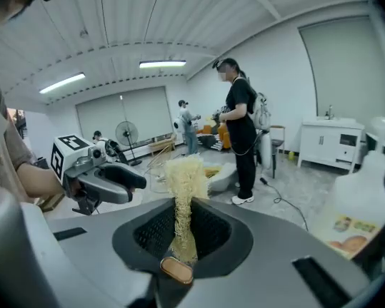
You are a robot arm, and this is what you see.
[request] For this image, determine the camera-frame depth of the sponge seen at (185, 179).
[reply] About 4.0 inches.
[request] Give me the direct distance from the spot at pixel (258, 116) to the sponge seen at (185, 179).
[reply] About 45.6 inches.
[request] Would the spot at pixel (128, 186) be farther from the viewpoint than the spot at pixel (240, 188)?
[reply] No.
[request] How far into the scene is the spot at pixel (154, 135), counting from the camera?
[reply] About 168.3 inches.
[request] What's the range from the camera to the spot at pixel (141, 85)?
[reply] About 134.5 inches.
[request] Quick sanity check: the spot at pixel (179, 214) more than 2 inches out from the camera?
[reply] Yes.
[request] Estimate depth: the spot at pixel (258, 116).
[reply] About 37.8 inches.
